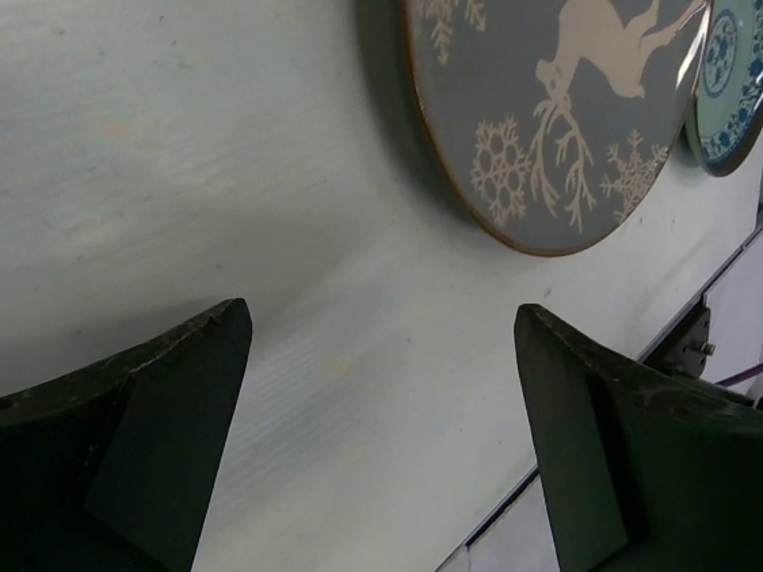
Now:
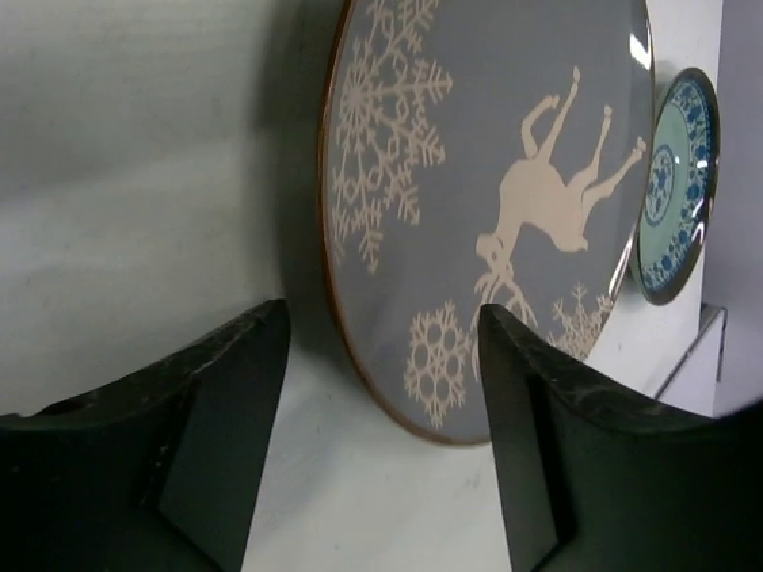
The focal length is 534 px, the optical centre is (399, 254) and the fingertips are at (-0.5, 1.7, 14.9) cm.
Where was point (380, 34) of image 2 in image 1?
out of view
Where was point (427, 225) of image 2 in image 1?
[491, 35]
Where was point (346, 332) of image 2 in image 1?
[424, 111]
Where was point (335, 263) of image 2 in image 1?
[414, 38]
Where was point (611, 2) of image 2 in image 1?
out of view
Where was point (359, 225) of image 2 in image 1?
[432, 12]
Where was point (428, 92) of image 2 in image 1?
out of view
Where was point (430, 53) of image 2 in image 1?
out of view
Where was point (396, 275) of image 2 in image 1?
[464, 76]
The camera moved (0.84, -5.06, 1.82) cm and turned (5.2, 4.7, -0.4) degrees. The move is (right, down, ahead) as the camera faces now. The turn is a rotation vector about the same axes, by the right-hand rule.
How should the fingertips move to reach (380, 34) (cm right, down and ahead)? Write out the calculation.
Same point in image 1: out of view, so can't triangulate
Depth: about 14.3 cm
Right of the camera = (x - centre x) * depth / focal length = (380 - 399) * 14.3 / 534 = -0.5 cm
Down from the camera = (y - centre y) * depth / focal length = (34 - 254) * 14.3 / 534 = -5.9 cm
From the fingertips = (right, down, depth) - fingertips = (-0.5, -5.9, 14.3) - (-0.5, 1.7, 14.9) = (0.0, -7.6, -0.6) cm
Is that point where the fingertips would close? no
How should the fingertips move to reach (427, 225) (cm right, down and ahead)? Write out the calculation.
Same point in image 1: (491, 35)
Lens distortion: small
Without the rotation = (491, 35) rotated by (-5.2, -4.7, 0.4) degrees = (445, 92)
Parallax in y = 92 - 225 = -133 px
Pixels from centre = 92 - 254 = -162 px
Depth = (focal length * move down - pixels from centre * move ahead) / parallax = (534 * (-5.06) - (-162) * 1.82) / (-133) = (-2702.04 - (-294.84)) / (-133) = -2407.2 / (-133) = 18.1 cm
Right of the camera = (x - centre x) * depth / focal length = (427 - 399) * 18.1 / 534 = 0.9 cm
Down from the camera = (y - centre y) * depth / focal length = (225 - 254) * 18.1 / 534 = -1.0 cm
From the fingertips = (right, down, depth) - fingertips = (0.9, -1.0, 18.1) - (-0.5, 1.7, 14.9) = (1.4, -2.7, 3.2) cm
Is that point where the fingertips would close? no
